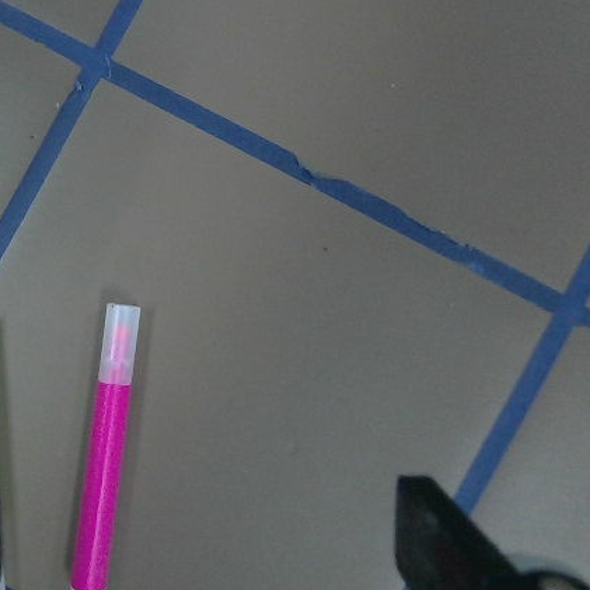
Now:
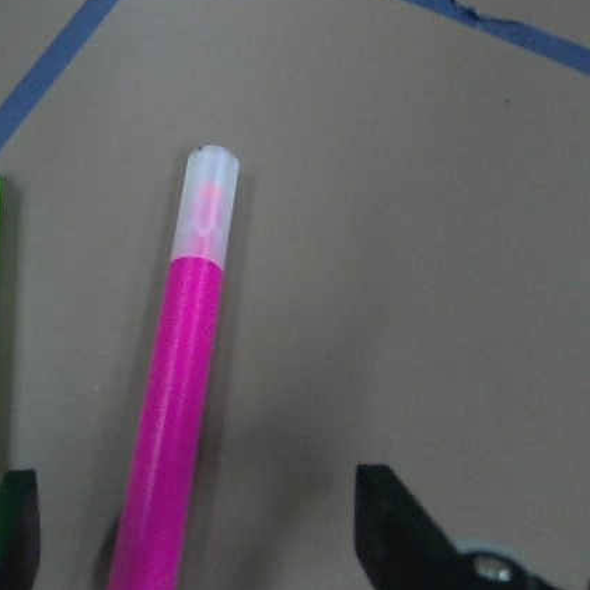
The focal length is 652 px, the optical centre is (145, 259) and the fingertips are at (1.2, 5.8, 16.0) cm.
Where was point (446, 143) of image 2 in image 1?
[280, 283]
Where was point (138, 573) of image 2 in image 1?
[89, 565]
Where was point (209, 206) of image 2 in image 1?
[119, 346]
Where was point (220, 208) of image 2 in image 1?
[127, 345]
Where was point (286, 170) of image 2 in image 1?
[174, 305]
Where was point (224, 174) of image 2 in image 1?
[129, 321]
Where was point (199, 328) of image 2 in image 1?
[116, 427]
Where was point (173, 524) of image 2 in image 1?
[106, 539]
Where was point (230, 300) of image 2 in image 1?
[137, 399]
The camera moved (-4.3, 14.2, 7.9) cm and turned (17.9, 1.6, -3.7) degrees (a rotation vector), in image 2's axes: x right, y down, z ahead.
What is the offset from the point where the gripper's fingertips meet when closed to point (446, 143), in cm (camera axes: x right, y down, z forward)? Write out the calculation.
In image 1: (280, 283)
Lens distortion: small
Without the rotation = (280, 283) rotated by (-17.9, -1.6, 3.7) degrees = (260, 504)
Disparity in y = 504 - 143 = 361 px
Pixels from centre = 504 - 259 = 245 px
Depth = (focal length × move down - pixels from centre × move ahead) / disparity = (652 × 14.2 - 245 × 7.9) / 361 = (9258.4 - 1935.5) / 361 = 7322.9 / 361 = 20.3 cm
Right of the camera = (x - centre x) × depth / focal length = (446 - 145) × 20.3 / 652 = 9.4 cm
Down from the camera = (y - centre y) × depth / focal length = (143 - 259) × 20.3 / 652 = -3.6 cm
Offset = (right, down, depth) - fingertips = (9.4, -3.6, 20.3) - (1.2, 5.8, 16.0) = (8.2, -9.4, 4.3) cm
Between the fingers? no
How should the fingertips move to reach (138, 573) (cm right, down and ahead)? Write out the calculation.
In image 1: (89, 565)
Lens distortion: small
Without the rotation = (89, 565) rotated by (-17.9, -1.6, 3.7) degrees = (23, 863)
Disparity in y = 863 - 573 = 290 px
Pixels from centre = 863 - 259 = 604 px
Depth = (focal length × move down - pixels from centre × move ahead) / disparity = (652 × 14.2 - 604 × 7.9) / 290 = (9258.4 - 4771.6) / 290 = 4486.8 / 290 = 15.5 cm
Right of the camera = (x - centre x) × depth / focal length = (138 - 145) × 15.5 / 652 = -0.2 cm
Down from the camera = (y - centre y) × depth / focal length = (573 - 259) × 15.5 / 652 = 7.5 cm
Offset = (right, down, depth) - fingertips = (-0.2, 7.5, 15.5) - (1.2, 5.8, 16.0) = (-1.4, 1.7, -0.5) cm
Between the fingers? maybe
